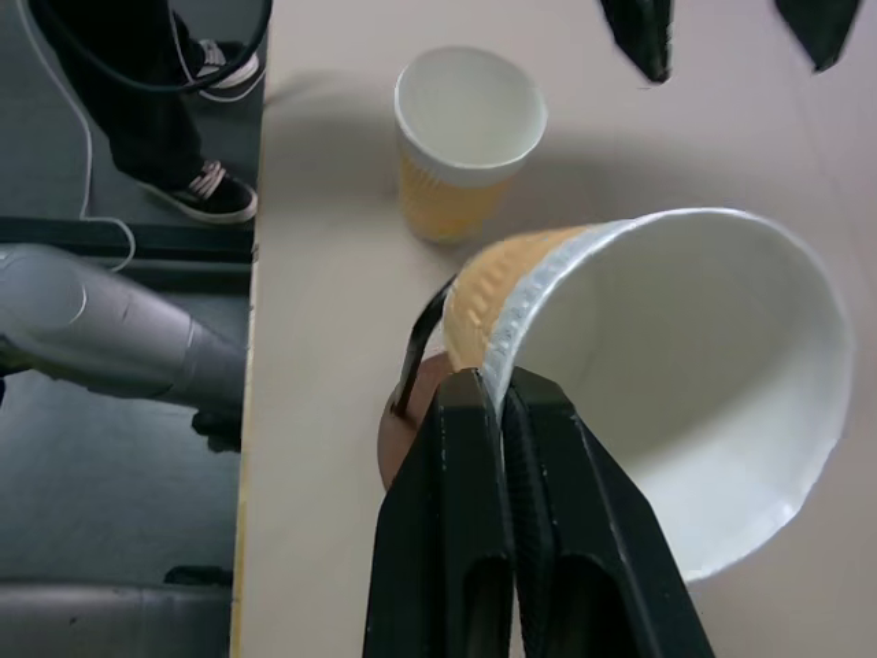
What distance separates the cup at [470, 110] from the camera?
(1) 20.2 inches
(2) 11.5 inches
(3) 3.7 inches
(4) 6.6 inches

2

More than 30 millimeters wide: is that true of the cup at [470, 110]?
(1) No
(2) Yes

2

